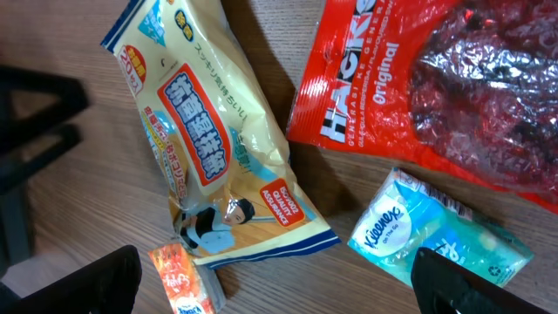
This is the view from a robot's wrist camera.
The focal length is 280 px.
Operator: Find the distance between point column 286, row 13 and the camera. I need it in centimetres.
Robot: 18.7
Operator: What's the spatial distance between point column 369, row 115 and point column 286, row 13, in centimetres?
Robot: 9.2
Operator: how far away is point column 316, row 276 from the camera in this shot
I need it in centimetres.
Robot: 22.0
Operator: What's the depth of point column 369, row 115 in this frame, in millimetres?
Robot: 150
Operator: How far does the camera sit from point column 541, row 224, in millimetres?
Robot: 148
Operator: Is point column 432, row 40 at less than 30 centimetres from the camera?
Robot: yep
